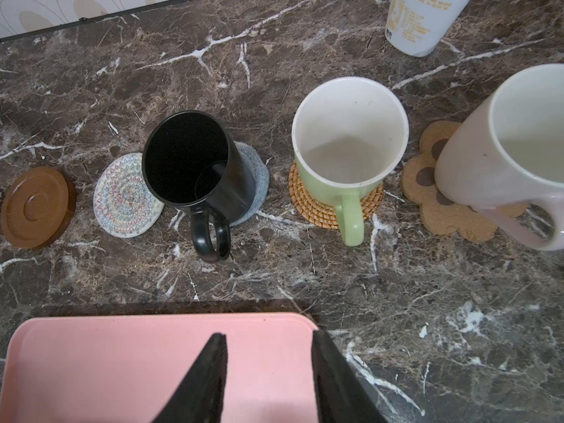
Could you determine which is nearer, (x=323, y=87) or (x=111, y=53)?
(x=323, y=87)

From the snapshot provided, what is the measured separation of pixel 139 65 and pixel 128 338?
35.9cm

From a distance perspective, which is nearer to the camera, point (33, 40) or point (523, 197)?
point (523, 197)

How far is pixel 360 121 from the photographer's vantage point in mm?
217

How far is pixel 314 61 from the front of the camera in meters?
0.318

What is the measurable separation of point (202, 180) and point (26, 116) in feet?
1.096

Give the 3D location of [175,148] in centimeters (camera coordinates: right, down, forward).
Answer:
(-10.7, -5.8, 22.9)

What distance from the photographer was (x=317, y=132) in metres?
0.225

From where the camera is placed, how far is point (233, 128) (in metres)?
0.311

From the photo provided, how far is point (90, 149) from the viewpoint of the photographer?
32.9 centimetres

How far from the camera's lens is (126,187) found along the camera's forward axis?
0.997 ft

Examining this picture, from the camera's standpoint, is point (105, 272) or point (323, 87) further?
point (105, 272)

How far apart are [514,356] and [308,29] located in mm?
414

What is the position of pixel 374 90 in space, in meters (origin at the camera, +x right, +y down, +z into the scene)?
(0.070, -0.086, 0.184)

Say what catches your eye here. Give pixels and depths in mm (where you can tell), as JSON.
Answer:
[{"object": "whitish woven coaster", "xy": [121, 205], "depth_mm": 299}, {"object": "black cup", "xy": [187, 165], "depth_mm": 258}, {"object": "green cup", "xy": [346, 146]}, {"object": "white-pink cup", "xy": [535, 139], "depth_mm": 209}]

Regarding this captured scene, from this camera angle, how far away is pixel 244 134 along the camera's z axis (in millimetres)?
308

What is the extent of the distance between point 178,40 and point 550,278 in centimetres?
52.5

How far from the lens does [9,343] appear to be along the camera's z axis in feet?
0.882
